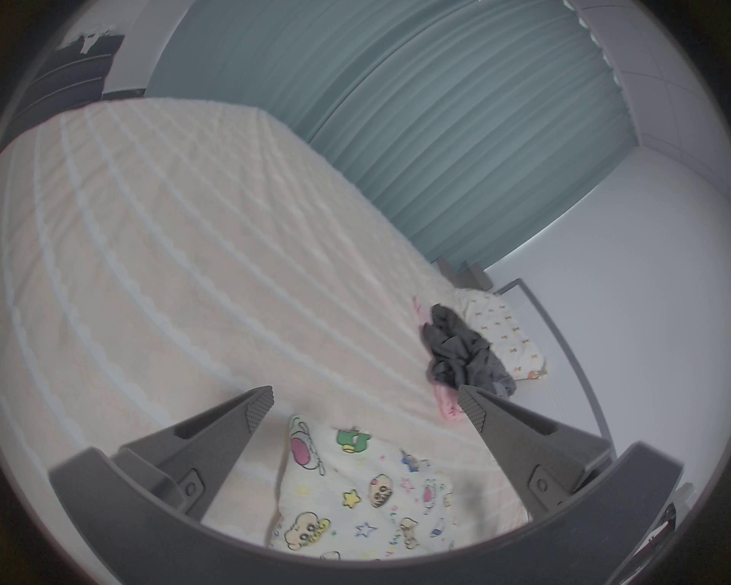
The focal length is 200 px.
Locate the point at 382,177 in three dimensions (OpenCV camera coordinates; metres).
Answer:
(0.118, -0.756, 1.185)

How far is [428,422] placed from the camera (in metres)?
0.376

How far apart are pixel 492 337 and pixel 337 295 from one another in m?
0.933

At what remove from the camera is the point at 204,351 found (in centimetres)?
17.9

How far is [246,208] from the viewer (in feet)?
1.125

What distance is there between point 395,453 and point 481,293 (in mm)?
1228

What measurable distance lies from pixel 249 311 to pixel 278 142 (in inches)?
30.60

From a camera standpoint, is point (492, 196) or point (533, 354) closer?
point (533, 354)

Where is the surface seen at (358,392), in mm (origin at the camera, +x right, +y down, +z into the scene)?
(-10, 164, 304)

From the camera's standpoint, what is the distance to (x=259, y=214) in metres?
0.361

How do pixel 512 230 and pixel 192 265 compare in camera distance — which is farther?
pixel 512 230

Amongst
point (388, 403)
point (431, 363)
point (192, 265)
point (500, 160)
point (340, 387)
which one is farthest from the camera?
point (500, 160)

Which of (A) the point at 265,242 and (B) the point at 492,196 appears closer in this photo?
(A) the point at 265,242

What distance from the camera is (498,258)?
4.997 ft

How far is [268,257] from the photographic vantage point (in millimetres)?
326

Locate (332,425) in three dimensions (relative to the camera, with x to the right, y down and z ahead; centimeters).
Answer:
(-4.5, 18.2, 23.8)

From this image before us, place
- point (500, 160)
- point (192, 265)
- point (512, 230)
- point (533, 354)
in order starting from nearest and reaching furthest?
point (192, 265) → point (533, 354) → point (500, 160) → point (512, 230)

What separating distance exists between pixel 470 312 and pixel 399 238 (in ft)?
1.958

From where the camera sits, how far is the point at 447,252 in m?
1.560

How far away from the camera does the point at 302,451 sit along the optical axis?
16.3 cm

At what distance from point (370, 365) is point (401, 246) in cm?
73.0

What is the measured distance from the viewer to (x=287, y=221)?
41.7 centimetres

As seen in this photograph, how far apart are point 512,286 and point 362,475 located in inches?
61.69
